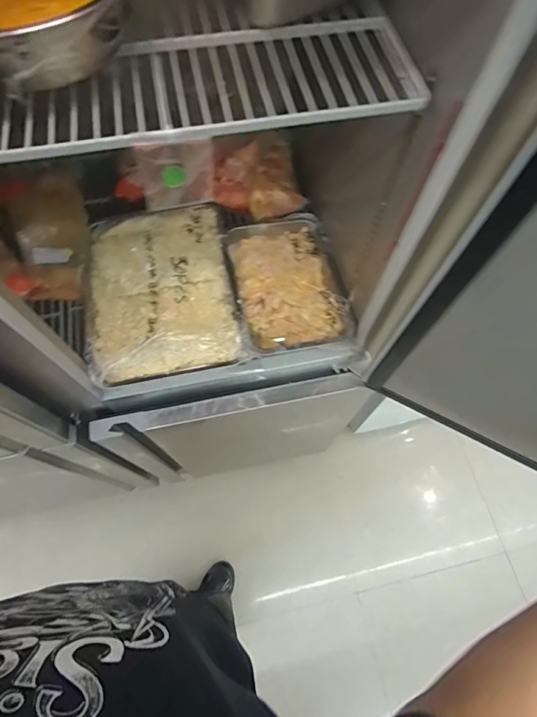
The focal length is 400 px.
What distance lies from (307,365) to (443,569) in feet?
3.465

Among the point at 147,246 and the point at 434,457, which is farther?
the point at 434,457

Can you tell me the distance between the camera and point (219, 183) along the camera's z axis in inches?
32.68

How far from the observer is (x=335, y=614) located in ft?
4.576

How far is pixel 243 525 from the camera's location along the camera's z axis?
1.464 m

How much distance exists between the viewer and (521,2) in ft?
0.930

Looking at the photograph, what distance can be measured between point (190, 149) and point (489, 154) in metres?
0.288

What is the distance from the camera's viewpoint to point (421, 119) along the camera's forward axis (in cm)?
43.3

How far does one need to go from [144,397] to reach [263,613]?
3.797 feet

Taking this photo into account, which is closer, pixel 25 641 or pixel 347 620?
pixel 25 641

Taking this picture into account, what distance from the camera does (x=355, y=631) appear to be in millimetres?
1327

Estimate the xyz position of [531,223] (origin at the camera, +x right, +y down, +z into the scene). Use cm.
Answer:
(24.0, -12.3, 36.6)

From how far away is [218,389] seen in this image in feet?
2.648

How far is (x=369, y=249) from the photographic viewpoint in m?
0.631

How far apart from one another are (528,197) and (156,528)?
1428mm

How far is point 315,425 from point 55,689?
4.393 ft

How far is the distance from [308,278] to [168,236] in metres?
0.291

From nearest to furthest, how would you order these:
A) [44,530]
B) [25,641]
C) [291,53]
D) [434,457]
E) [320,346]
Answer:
[25,641], [291,53], [320,346], [44,530], [434,457]

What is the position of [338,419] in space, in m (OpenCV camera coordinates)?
(0.259, 0.227, 1.489)

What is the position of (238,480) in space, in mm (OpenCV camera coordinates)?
(-110, 453, 1488)

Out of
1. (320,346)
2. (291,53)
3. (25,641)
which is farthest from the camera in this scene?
(320,346)

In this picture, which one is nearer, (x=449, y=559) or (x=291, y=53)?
(x=291, y=53)

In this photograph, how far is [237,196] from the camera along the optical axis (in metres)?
0.853
